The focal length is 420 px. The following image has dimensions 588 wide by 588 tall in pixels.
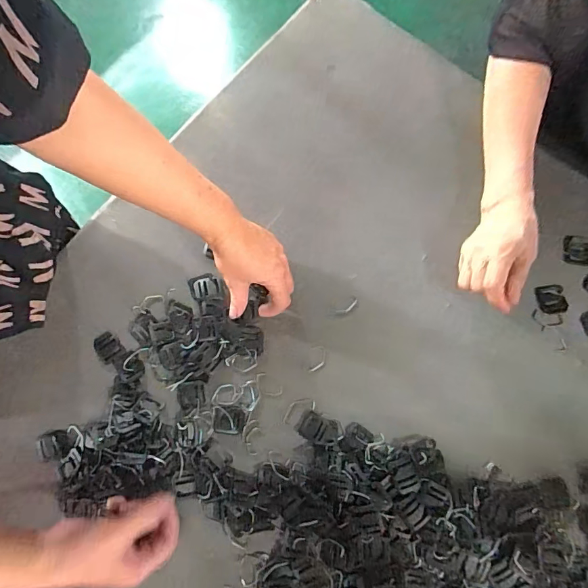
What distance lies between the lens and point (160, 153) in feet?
1.204

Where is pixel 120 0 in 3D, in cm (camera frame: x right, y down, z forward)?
(-56.7, -95.4, 137.2)

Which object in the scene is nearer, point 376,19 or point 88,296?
point 88,296

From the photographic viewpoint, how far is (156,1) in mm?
1424

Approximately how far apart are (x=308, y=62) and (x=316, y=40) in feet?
0.131

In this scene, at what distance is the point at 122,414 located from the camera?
0.465 m

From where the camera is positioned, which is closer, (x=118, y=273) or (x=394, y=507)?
(x=394, y=507)

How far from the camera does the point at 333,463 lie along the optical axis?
0.466 meters

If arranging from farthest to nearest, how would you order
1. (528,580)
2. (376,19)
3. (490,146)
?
(376,19) > (490,146) > (528,580)

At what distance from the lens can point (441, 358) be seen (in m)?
0.516

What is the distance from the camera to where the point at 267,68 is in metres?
0.606

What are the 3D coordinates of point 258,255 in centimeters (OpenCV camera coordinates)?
(-3.8, -4.0, 43.9)

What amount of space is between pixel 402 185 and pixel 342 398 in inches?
11.00

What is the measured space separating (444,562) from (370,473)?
120 millimetres

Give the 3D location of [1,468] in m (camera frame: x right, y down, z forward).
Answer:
(-0.342, 0.204, 0.458)

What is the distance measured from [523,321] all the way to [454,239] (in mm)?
128

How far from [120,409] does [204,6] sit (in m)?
1.481

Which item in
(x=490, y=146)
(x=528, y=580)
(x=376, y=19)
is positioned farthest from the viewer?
(x=376, y=19)

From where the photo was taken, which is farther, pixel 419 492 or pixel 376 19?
pixel 376 19

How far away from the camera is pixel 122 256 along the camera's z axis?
0.521 metres

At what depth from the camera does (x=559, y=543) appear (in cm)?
46.2

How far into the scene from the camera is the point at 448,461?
480 millimetres

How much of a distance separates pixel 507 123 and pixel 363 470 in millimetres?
440
